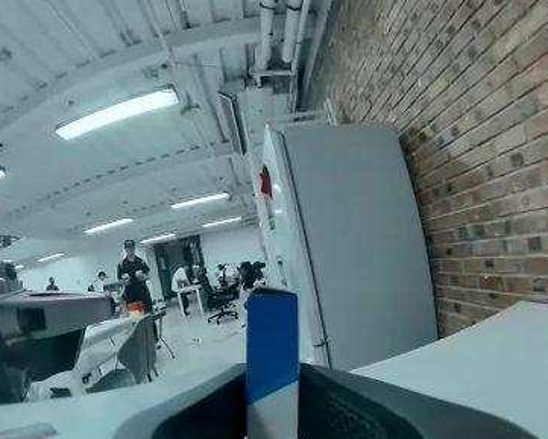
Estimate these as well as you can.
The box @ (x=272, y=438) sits 7.5 centimetres from the camera.
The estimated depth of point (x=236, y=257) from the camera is 390.0 centimetres.
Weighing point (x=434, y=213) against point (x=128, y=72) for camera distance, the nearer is point (x=434, y=213).
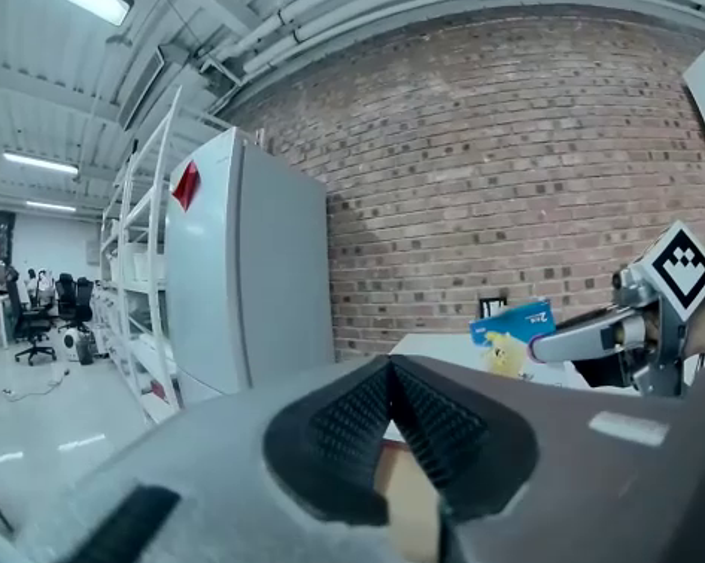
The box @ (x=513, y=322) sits 19.4 centimetres from the camera.
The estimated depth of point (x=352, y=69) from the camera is 101.3 centimetres.
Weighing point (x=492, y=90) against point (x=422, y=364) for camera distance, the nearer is point (x=422, y=364).
